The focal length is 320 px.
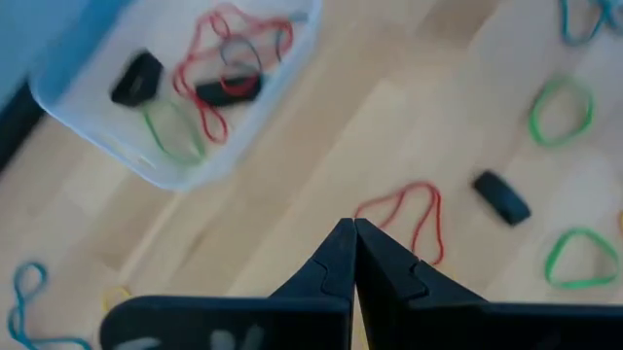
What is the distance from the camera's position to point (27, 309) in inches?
11.40

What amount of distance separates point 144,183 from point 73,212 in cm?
7.3

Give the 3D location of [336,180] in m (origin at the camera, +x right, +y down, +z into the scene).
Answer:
(0.020, 0.002, 0.288)

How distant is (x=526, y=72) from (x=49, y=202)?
1.514 feet

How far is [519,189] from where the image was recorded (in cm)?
28.4

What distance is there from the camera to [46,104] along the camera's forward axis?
0.288 m

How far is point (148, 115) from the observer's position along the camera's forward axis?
29.3cm

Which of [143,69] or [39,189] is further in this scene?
[39,189]

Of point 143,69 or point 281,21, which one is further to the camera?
point 281,21

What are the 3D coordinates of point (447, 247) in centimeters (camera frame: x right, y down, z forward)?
(12.0, 6.3, 28.4)

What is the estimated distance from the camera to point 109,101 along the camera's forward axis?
295mm

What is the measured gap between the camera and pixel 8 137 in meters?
0.287

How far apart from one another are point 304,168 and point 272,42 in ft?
0.399

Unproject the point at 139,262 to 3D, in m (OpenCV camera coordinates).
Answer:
(-0.161, 0.077, 0.289)

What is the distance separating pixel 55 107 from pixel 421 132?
0.344m

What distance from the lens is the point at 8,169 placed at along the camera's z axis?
0.296 meters

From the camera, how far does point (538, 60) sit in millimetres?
288

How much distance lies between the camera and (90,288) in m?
0.289

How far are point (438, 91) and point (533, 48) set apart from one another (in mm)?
98

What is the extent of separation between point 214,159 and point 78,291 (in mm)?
177
